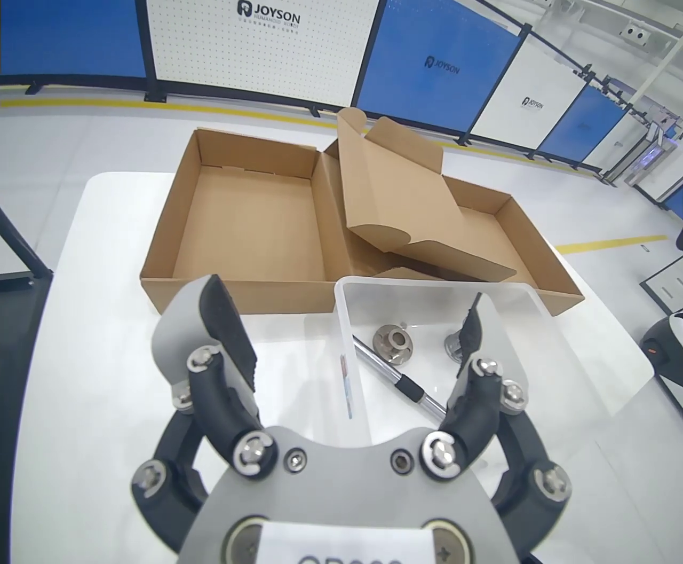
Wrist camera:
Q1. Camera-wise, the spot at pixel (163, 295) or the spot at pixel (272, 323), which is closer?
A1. the spot at pixel (163, 295)

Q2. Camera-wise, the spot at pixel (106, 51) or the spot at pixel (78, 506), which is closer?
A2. the spot at pixel (78, 506)

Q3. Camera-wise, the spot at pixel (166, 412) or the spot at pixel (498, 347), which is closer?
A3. the spot at pixel (498, 347)

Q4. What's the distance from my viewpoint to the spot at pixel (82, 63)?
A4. 1332 millimetres

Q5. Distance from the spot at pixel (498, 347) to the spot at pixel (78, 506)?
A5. 362 millimetres

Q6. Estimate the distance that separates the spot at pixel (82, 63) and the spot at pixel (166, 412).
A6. 2237 millimetres

